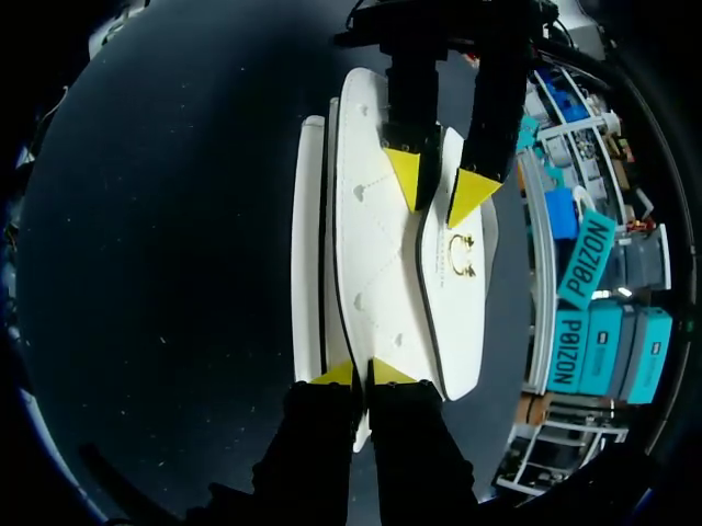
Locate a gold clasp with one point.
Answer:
(462,254)

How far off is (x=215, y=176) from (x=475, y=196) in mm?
138

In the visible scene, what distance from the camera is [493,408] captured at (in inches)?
10.93

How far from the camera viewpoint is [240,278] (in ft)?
0.360

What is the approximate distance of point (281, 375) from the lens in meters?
0.118

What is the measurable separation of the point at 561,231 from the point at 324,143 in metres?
0.894

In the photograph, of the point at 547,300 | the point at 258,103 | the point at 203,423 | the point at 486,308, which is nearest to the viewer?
the point at 203,423

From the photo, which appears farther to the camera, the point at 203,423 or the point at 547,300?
the point at 547,300

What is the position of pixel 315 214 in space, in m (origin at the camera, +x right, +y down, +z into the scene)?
(-0.028, -0.034, 0.133)

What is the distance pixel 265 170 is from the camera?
119mm

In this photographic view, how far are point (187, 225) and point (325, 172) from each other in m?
0.087

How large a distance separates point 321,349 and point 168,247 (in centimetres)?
10.2

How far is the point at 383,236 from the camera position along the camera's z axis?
0.111 metres

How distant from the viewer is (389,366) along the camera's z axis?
0.325 ft

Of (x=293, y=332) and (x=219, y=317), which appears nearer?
(x=219, y=317)

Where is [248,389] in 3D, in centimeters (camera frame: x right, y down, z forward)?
(-6.4, 6.6, 10.6)

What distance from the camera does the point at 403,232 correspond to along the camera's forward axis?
11.8 cm

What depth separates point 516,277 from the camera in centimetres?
32.2
